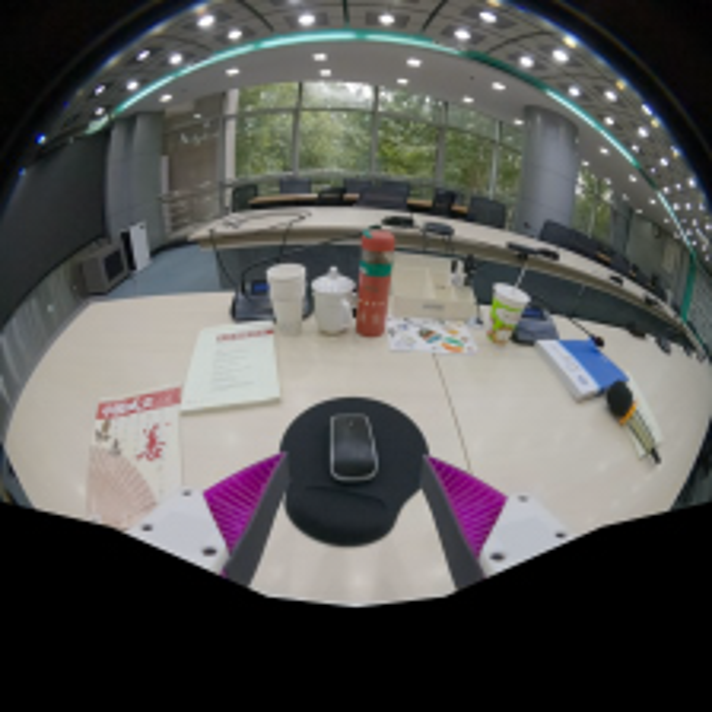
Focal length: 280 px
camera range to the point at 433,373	20.7 inches
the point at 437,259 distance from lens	28.5 inches
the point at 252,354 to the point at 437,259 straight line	21.4 inches
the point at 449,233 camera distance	60.6 inches
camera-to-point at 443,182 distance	177.0 inches
